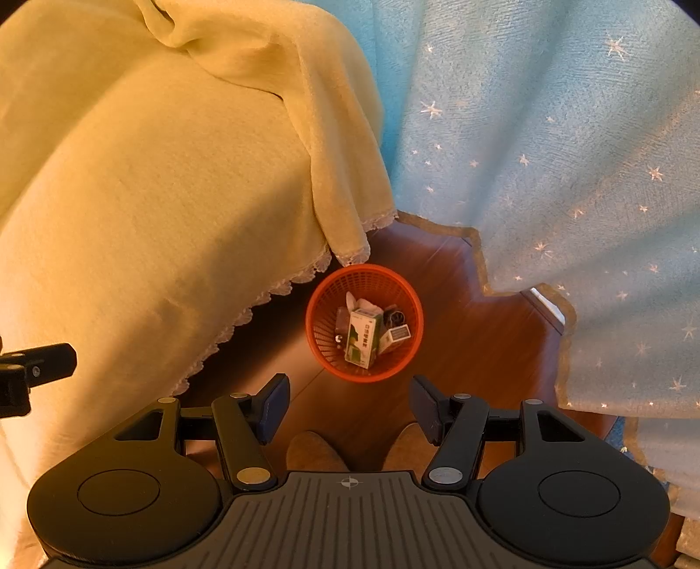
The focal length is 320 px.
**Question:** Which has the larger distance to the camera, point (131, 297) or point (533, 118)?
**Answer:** point (131, 297)

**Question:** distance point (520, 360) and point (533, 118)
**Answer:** about 62.2 cm

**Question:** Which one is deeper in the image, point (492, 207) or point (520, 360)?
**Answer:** point (520, 360)

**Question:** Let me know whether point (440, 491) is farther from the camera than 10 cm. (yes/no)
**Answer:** no

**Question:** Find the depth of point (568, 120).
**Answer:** about 23.8 cm

